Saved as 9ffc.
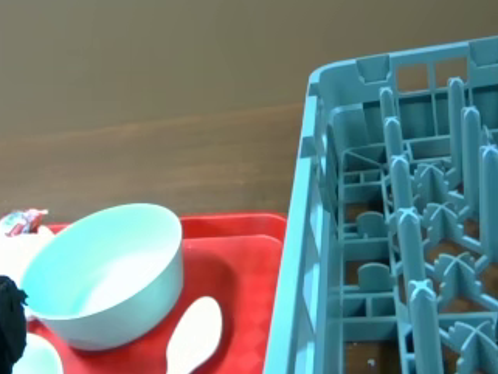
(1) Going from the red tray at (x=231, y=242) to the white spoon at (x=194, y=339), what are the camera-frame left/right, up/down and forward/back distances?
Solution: left: 0.02 m, down: 0.04 m and back: 0.10 m
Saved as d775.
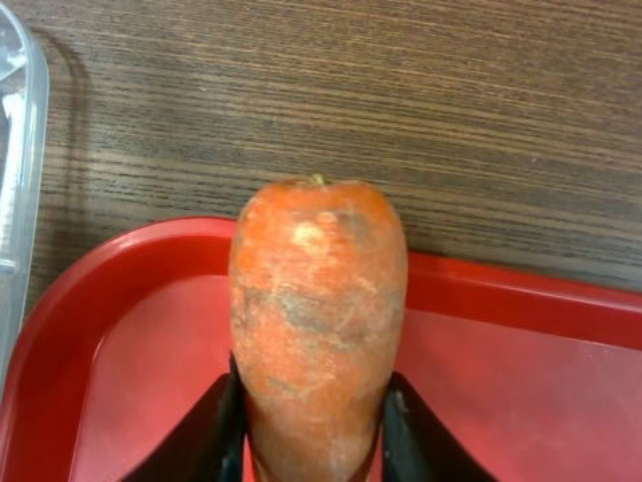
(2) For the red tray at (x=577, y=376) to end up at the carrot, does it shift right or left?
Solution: left
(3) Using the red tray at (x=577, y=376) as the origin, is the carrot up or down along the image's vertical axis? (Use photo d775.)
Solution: up
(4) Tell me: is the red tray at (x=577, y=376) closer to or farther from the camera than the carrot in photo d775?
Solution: farther
